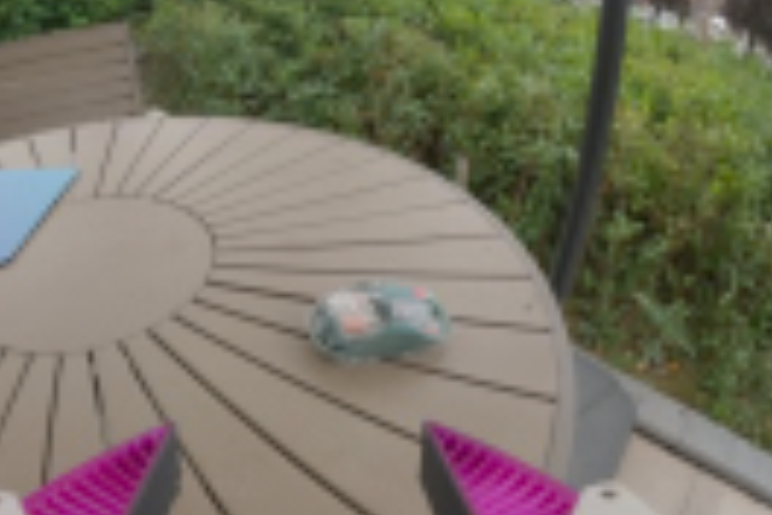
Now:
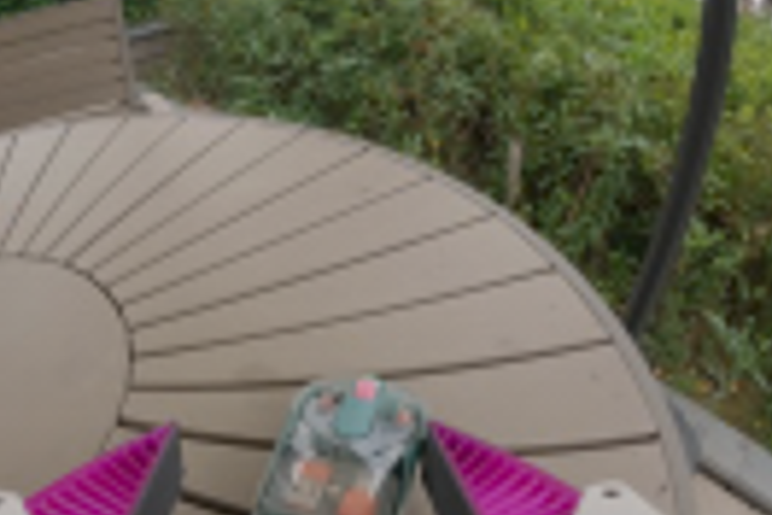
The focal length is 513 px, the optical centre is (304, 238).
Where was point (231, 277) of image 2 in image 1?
[268, 203]
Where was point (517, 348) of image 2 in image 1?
[443, 235]
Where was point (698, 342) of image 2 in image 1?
[634, 326]
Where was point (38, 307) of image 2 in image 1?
[142, 219]
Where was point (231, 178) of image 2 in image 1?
[254, 154]
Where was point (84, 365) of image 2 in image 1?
[186, 244]
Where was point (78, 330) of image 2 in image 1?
[177, 229]
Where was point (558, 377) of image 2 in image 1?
[468, 248]
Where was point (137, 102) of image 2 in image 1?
[143, 115]
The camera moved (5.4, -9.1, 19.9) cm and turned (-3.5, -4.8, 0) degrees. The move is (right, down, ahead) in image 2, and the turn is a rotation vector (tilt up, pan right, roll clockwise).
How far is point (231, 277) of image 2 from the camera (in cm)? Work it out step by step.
In image 1: (268, 203)
Lens distortion: small
With the camera's turn undone = (268, 203) rotated by (3.5, 4.8, 0) degrees = (311, 171)
Disparity in y = 171 - 277 = -106 px
Pixels from centre = 171 - 238 = -67 px
Depth = (focal length · move down - pixels from centre · move ahead) / disparity = (513 · (-9.1) - (-67) · 19.9) / (-106) = (-4668.3 - (-1333.3)) / (-106) = -3335 / (-106) = 31.5 cm
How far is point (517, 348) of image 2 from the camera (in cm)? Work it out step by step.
In image 1: (443, 235)
Lens distortion: too large to triangulate
Depth ≈ 26.3 cm
